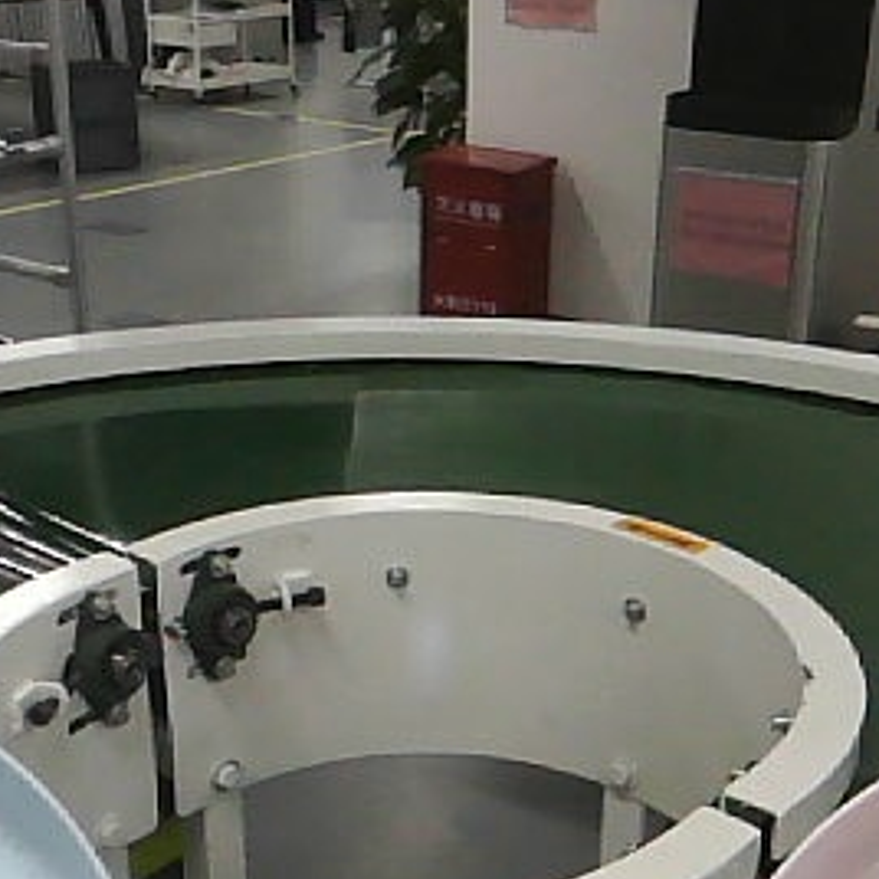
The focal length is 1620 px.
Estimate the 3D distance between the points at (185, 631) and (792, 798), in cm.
52.8
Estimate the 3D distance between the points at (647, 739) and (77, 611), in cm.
46.0
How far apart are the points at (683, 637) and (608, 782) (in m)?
0.165
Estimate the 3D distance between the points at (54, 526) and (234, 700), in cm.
23.7
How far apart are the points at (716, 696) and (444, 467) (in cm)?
39.6
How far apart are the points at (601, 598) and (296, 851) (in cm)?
112.7
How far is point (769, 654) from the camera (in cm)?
113.8
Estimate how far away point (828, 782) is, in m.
0.927
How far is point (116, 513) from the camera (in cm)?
141.8
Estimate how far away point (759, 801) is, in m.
0.913
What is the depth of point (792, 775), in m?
0.922
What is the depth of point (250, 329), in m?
1.761
